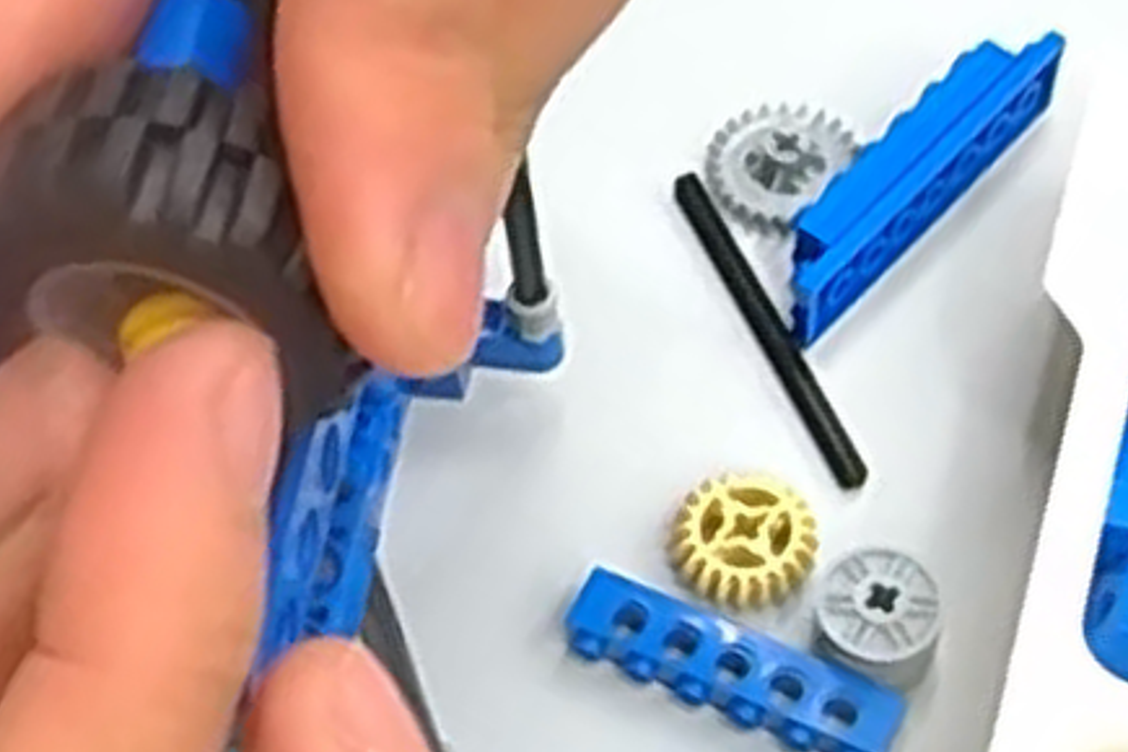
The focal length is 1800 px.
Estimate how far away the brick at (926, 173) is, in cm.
28.0
